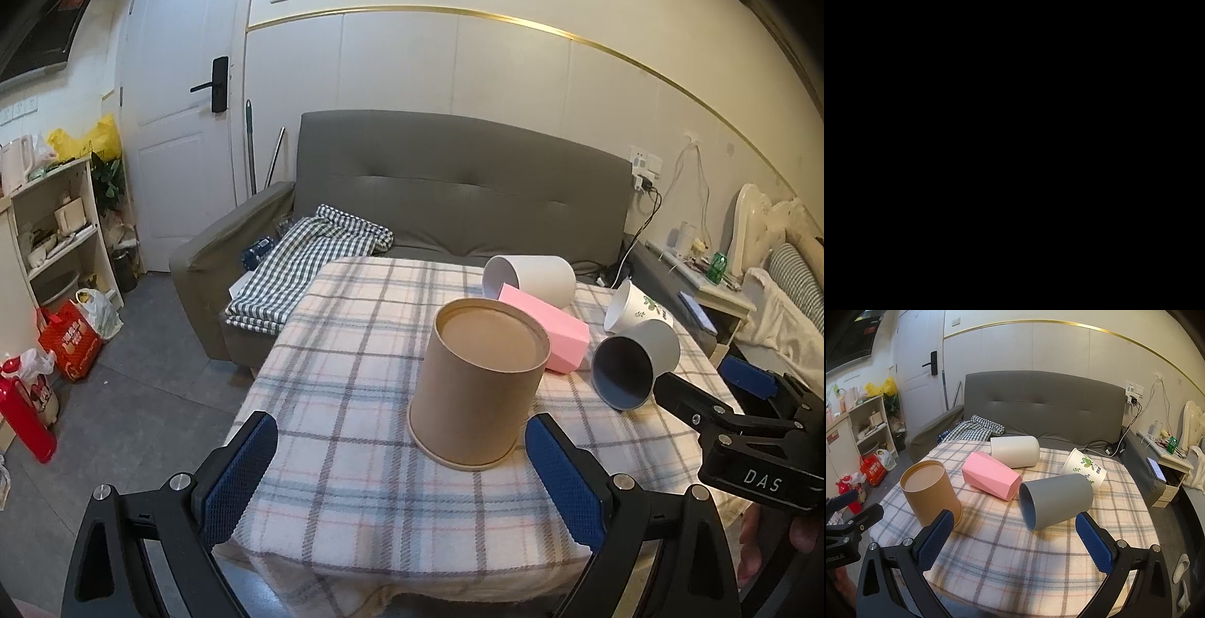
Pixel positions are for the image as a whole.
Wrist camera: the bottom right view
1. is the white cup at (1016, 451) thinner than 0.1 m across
Yep
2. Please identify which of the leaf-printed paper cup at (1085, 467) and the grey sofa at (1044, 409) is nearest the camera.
It's the leaf-printed paper cup.
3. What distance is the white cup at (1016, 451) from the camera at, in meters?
I'd say 0.296 m.
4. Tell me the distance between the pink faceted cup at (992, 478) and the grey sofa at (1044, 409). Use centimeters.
About 78.9 cm.
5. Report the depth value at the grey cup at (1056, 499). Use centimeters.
The camera is 17.8 cm from the grey cup at (1056, 499).
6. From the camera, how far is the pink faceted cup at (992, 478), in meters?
It's roughly 0.233 m from the lens.
